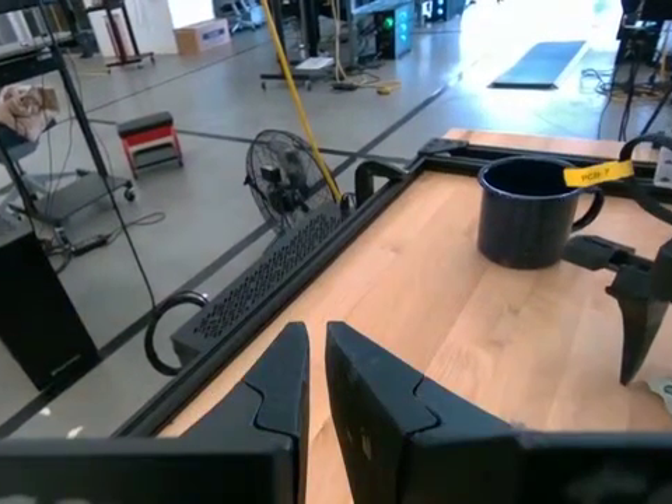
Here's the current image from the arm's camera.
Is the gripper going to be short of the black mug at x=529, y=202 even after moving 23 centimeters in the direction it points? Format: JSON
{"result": true}
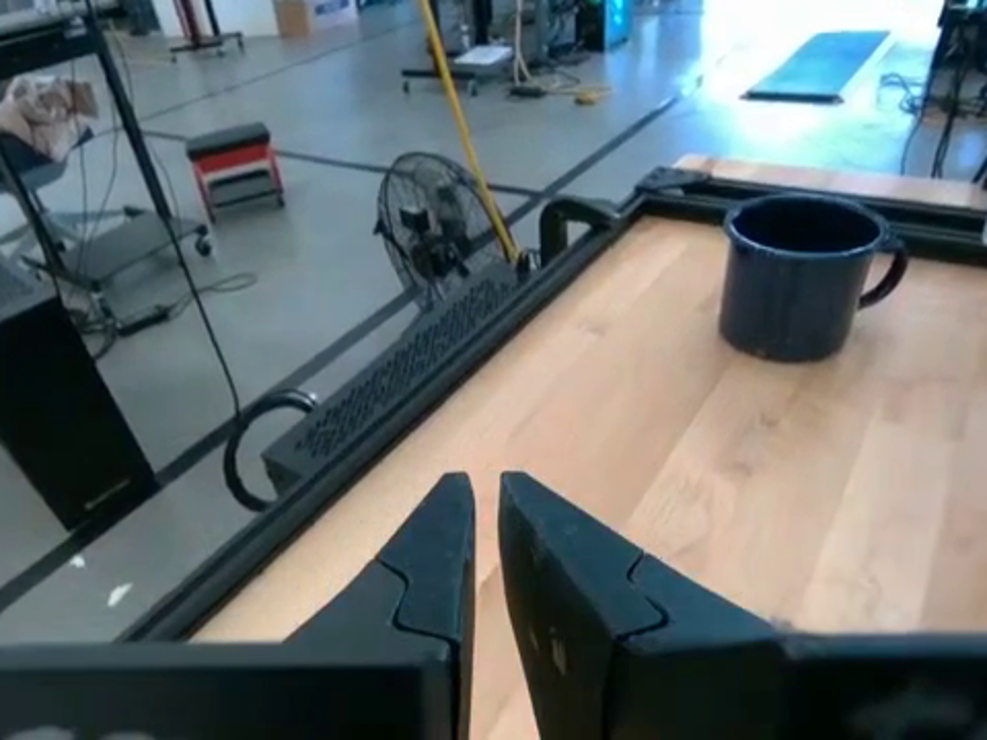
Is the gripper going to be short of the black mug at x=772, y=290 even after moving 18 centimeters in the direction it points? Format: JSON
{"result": true}
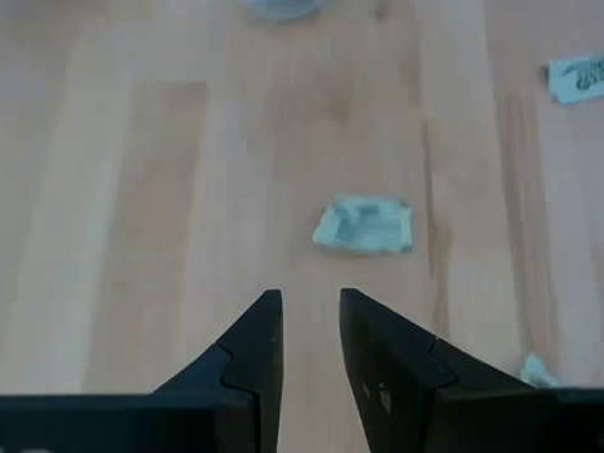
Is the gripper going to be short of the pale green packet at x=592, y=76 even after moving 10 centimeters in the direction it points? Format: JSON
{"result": true}
